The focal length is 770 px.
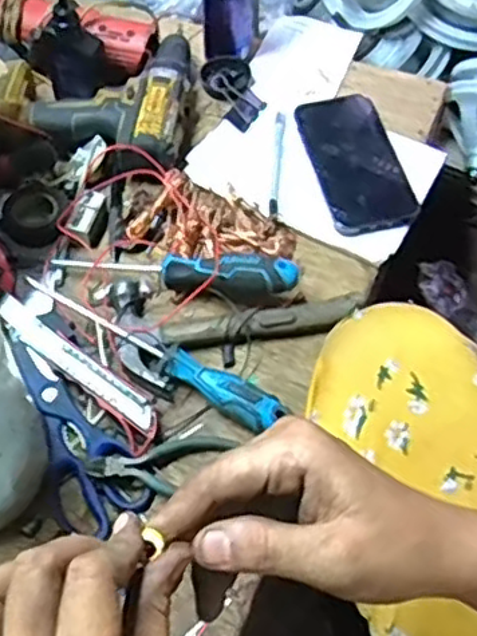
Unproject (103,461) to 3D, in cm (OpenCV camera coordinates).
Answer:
(-10.2, 10.6, 57.7)

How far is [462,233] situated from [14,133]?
53.4cm

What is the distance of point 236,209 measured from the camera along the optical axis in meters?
0.72

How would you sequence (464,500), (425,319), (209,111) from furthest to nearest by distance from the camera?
(209,111), (425,319), (464,500)

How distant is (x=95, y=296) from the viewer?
0.66m

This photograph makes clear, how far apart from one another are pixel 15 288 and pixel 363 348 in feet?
1.01

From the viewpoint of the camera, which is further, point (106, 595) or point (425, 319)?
point (425, 319)

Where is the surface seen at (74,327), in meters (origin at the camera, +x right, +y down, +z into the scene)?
(-0.143, 0.007, 0.658)

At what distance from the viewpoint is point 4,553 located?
55.4cm

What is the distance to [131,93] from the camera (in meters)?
0.75

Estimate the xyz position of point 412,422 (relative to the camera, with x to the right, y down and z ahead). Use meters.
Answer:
(0.114, 0.068, 0.531)

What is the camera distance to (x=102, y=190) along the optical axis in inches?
28.20

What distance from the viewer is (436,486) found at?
52.0 centimetres

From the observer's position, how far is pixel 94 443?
1.948 ft

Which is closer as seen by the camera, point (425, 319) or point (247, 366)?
point (425, 319)

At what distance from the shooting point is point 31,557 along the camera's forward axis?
0.29m

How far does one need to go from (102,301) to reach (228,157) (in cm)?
19.9

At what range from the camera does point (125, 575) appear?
290mm

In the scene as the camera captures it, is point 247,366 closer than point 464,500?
No

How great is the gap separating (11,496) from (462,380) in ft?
1.06

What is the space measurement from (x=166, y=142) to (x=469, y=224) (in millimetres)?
406

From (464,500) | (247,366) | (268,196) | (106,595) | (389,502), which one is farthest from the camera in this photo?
(268,196)

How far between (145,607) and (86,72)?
1.973ft
